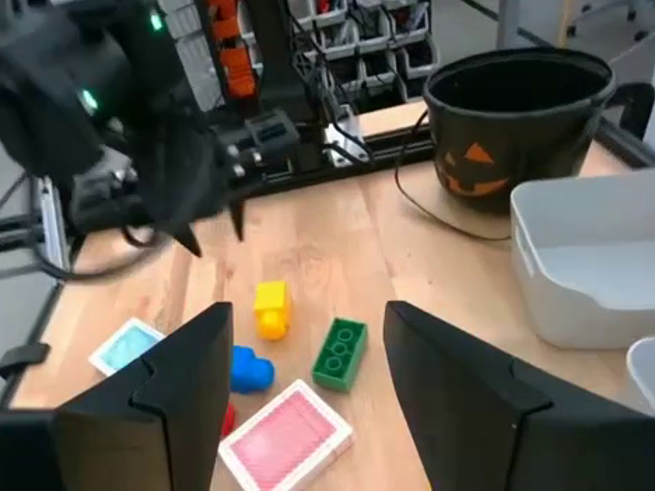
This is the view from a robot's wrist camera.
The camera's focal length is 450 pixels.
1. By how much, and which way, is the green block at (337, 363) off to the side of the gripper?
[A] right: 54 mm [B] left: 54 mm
[A] right: 54 mm
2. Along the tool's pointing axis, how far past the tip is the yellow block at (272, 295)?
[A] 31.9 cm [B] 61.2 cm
[A] 31.9 cm
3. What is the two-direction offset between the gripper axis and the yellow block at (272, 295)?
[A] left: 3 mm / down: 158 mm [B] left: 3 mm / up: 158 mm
[A] left: 3 mm / down: 158 mm
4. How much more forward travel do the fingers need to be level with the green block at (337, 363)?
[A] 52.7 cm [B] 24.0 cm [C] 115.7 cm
[B] 24.0 cm
